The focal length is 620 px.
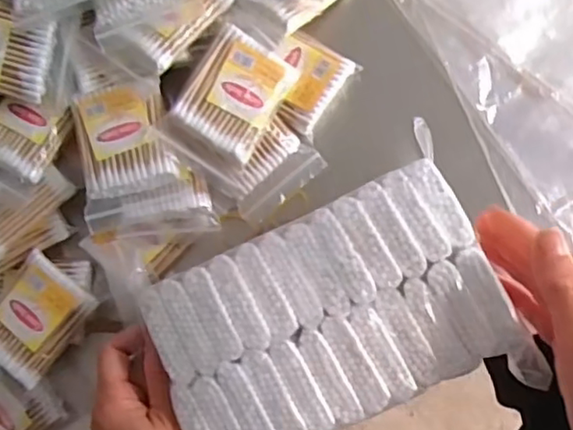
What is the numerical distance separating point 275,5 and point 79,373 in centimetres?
28.0

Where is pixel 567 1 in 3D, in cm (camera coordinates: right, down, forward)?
(18.3, -13.9, 43.1)

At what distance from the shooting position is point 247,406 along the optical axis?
0.34m

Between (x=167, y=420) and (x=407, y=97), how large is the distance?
0.27 m

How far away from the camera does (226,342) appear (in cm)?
33.9

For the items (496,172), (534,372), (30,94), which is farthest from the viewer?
(496,172)

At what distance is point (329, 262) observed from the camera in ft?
1.13

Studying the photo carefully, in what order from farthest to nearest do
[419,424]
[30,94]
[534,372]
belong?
1. [419,424]
2. [30,94]
3. [534,372]

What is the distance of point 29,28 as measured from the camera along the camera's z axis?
38.0 centimetres

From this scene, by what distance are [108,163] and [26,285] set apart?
9.6 cm

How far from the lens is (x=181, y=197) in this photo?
39.7cm

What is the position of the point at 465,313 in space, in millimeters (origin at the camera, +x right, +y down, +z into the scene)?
(95, 53, 337)

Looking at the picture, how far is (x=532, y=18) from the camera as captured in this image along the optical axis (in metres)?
0.43

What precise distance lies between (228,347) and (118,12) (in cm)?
21.2

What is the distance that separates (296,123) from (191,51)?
0.274ft

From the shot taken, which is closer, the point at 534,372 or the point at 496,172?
the point at 534,372

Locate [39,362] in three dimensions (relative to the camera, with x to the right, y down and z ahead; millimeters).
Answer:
(-159, 95, 385)

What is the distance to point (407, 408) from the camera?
0.84 meters

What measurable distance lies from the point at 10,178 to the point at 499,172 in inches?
12.55

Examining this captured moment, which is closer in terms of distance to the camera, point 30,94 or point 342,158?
point 30,94

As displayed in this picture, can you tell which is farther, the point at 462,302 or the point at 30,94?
the point at 30,94

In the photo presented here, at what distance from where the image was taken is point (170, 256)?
408 mm

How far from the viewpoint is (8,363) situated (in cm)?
38.3
